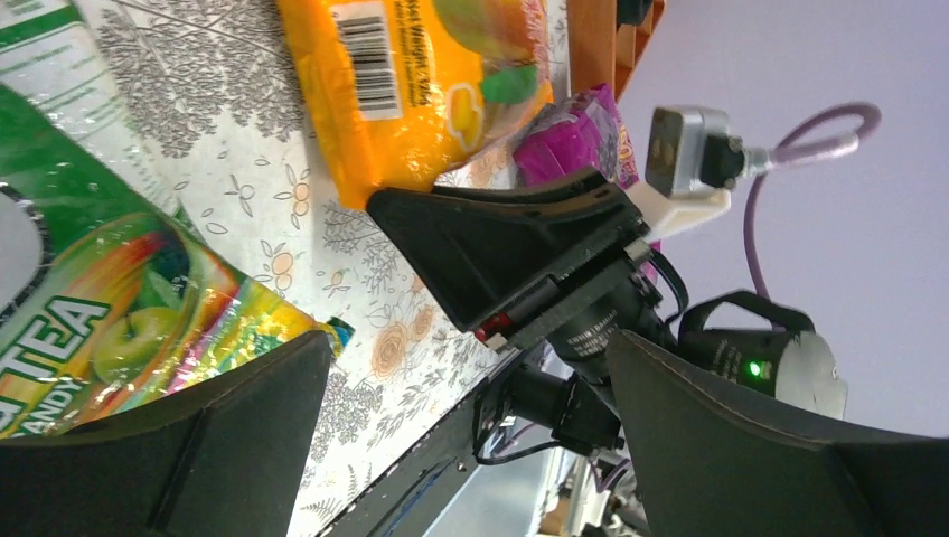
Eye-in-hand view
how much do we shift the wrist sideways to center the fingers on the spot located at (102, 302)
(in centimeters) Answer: Left: 9.2 cm
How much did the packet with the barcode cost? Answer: Can't tell from the photo.
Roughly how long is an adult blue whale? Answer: About 25 metres.
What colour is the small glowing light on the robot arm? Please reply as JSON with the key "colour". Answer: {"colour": "green"}
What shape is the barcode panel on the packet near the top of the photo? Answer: The barcode panel is rectangular.
